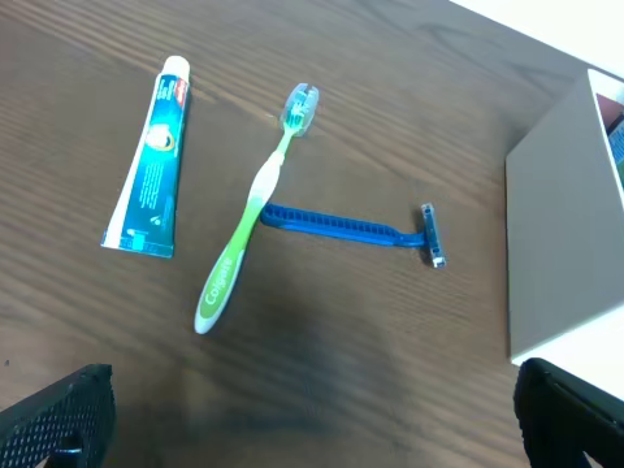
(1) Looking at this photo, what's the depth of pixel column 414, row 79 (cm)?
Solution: 38.9
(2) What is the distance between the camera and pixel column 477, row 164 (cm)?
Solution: 34.6
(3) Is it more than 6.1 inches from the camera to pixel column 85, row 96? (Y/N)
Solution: Y
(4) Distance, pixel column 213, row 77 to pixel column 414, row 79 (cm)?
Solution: 18.6
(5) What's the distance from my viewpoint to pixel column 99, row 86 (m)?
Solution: 0.271
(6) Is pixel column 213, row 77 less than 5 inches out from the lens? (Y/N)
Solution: N
